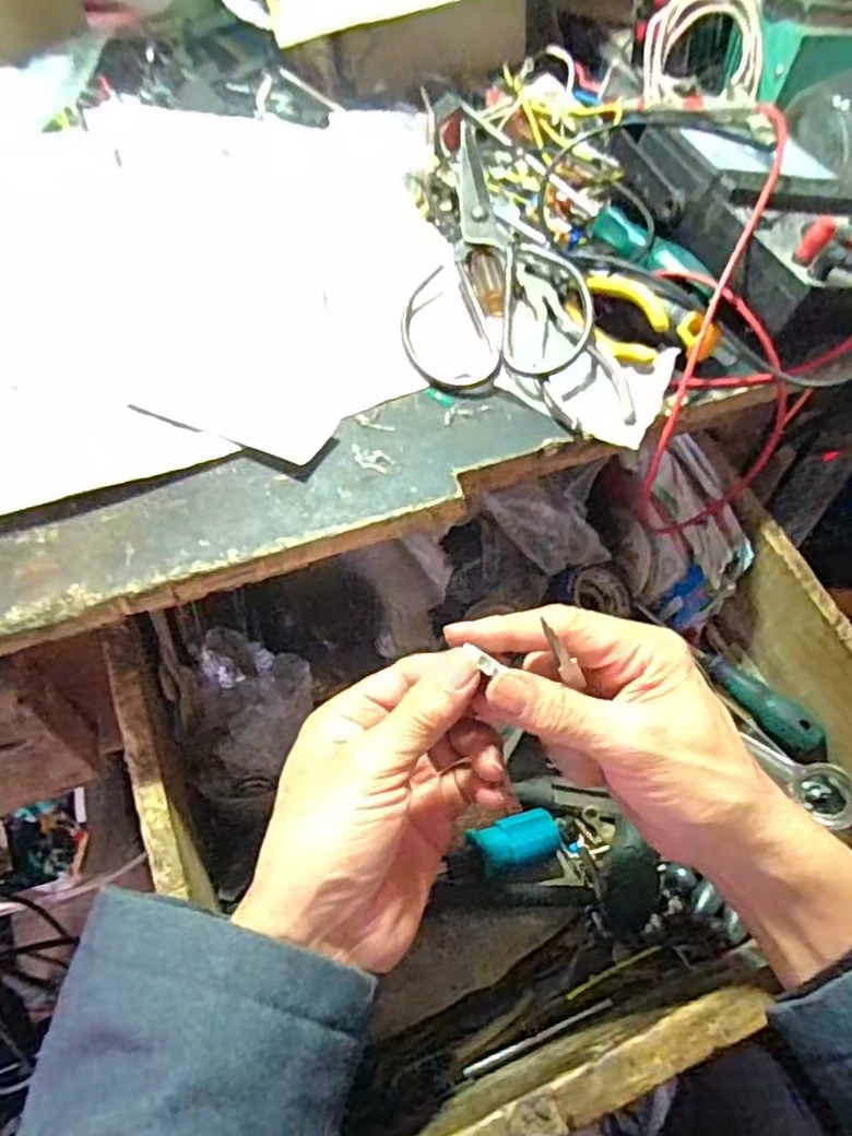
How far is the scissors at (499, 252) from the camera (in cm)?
41.7
